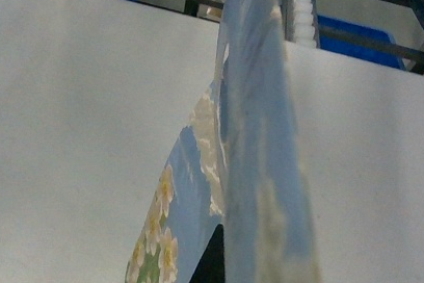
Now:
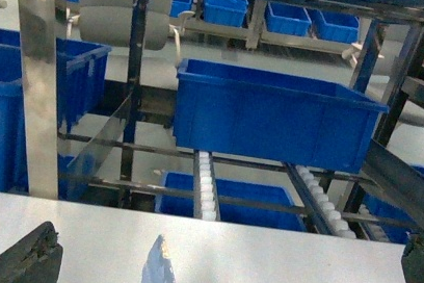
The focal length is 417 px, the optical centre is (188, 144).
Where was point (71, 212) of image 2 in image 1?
[89, 7]
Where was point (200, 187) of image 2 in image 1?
[293, 7]
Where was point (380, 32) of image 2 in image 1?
out of view
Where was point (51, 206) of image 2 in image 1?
out of view
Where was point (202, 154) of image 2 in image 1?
out of view
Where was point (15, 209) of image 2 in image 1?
out of view
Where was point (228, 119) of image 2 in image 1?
out of view
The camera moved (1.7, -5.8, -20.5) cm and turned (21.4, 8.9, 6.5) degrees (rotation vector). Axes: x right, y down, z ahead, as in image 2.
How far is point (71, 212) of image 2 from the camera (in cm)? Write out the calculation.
In image 1: (89, 7)
Lens distortion: small
Without the rotation = (89, 7) rotated by (-21.4, -8.9, -6.5) degrees = (17, 180)
Disparity in x = 17 - 71 = -54 px
Pixels from centre = 17 - 188 = -171 px
Depth = (focal length * move right - pixels from centre * move ahead) / disparity = (417 * 1.7 - (-171) * (-20.5)) / (-54) = (708.9 - 3505.5) / (-54) = -2796.6 / (-54) = 51.8 cm
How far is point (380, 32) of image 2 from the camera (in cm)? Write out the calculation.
In image 1: out of view, so can't triangulate
Depth ~ 109.8 cm
